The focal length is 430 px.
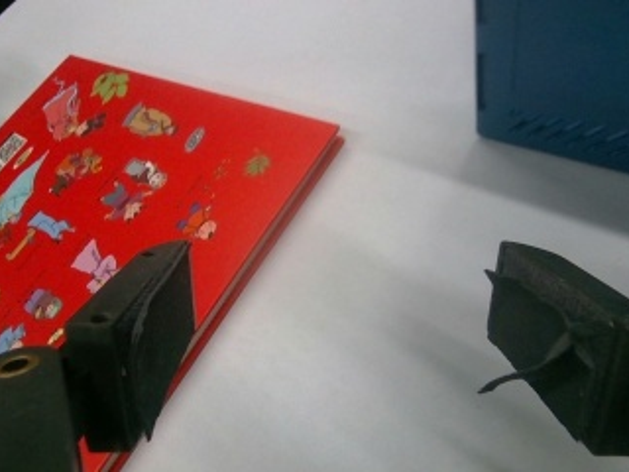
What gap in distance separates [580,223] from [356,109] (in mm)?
105

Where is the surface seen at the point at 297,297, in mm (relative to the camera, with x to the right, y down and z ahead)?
(-7, 24, 165)

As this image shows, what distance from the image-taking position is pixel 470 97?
18.1cm

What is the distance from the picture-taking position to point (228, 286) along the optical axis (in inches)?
6.59

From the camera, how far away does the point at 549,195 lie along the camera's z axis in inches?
5.92

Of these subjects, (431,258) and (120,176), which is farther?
(120,176)

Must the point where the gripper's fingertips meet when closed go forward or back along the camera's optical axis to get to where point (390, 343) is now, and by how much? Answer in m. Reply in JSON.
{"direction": "forward", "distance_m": 0.033}

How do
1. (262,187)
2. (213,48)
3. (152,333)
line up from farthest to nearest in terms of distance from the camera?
(213,48), (262,187), (152,333)

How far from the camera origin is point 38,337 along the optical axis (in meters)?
0.186

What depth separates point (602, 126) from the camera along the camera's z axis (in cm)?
13.5

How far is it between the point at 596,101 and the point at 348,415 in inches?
4.85

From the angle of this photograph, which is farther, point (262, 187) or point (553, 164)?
point (262, 187)

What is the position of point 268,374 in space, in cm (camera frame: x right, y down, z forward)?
(-1.7, 5.0, 15.5)

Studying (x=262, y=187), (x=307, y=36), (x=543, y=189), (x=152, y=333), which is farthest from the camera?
(x=307, y=36)

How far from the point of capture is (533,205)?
5.93 inches

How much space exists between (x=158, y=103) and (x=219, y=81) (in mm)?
37

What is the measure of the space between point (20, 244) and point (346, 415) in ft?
0.633

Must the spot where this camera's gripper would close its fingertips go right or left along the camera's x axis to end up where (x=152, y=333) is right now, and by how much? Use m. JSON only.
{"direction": "left", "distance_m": 0.034}

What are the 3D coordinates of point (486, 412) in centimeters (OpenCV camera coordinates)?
(5.1, 5.2, 12.8)

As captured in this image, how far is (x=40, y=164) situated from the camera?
250 millimetres

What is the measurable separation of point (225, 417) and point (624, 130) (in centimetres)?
16.1

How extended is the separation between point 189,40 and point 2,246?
169 millimetres

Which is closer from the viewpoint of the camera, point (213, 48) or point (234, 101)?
point (234, 101)

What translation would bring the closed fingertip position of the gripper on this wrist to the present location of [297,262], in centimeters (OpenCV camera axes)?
(-1.2, 0.4, 5.9)

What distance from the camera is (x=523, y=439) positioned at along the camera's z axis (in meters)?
0.122

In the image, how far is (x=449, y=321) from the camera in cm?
14.3

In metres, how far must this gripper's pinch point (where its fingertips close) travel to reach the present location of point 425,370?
0.054
